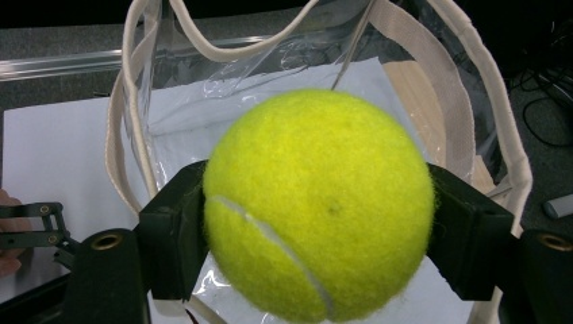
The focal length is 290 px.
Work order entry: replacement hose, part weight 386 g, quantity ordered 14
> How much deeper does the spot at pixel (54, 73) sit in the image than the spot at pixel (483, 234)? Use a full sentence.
Along the optical axis, the spot at pixel (54, 73) is offset behind the spot at pixel (483, 234) by 106.4 centimetres.
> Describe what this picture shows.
A black gripper holds a yellow-green tennis ball above a clear plastic bag with cream-coloured trim.
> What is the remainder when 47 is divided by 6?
The remainder is 5, because 6 times 7 is 42 and 47 minus 42 is 5.
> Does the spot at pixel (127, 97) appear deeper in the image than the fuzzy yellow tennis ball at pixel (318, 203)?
yes
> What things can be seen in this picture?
Tennis ball, black gripper jaws, clear bag with cream trim, white paper, cables
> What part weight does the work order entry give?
386 g
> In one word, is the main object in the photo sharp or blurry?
Sharp
